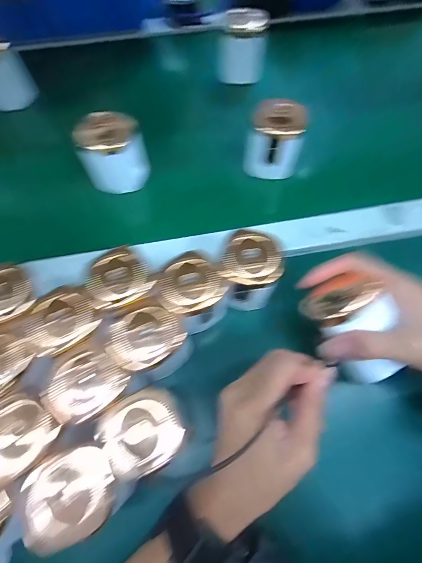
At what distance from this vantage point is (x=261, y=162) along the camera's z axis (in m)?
0.378

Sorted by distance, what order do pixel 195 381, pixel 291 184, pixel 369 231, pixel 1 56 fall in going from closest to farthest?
pixel 195 381, pixel 369 231, pixel 1 56, pixel 291 184

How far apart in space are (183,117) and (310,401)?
667mm

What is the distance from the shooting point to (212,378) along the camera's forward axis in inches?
11.78

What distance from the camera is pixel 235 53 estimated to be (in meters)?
0.439

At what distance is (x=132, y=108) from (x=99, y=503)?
2.328 ft

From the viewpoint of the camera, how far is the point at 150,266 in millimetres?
268

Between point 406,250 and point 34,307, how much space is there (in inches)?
37.30

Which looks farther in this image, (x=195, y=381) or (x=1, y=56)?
(x=1, y=56)

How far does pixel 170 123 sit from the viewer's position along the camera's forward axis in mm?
688

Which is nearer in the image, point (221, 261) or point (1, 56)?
point (221, 261)

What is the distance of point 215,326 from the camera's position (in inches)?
12.38

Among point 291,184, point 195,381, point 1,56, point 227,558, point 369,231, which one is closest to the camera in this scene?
point 227,558

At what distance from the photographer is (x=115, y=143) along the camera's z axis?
0.326 m

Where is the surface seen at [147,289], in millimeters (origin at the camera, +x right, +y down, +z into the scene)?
(-55, 7, 258)

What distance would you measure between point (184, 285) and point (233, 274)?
4.3cm

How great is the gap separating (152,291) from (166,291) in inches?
0.47

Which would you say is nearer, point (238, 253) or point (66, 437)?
point (66, 437)

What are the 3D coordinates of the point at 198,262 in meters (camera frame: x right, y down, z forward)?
(-0.011, -0.017, 0.266)

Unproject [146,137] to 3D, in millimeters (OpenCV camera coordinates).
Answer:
(-152, -337, 702)

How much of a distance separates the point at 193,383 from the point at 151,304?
3.82 inches

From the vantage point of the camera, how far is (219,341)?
311mm

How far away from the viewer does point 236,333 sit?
314 mm
